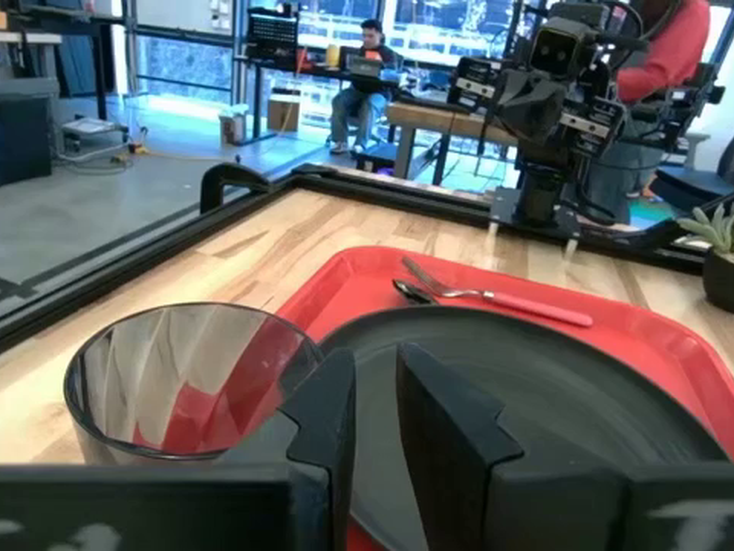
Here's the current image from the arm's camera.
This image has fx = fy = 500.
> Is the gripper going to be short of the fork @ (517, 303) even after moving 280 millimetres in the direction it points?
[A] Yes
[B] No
A
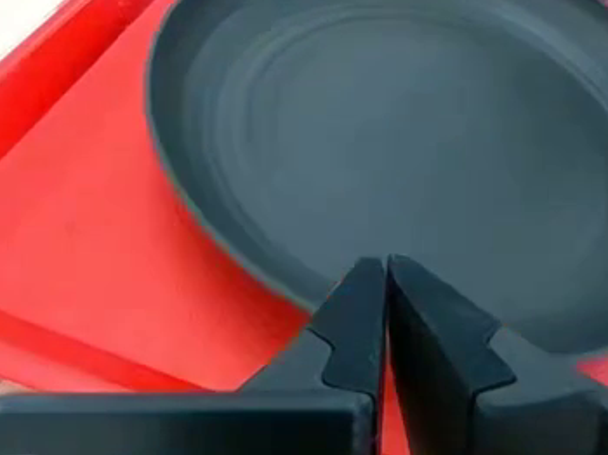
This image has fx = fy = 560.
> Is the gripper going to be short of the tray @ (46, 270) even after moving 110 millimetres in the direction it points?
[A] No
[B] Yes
A
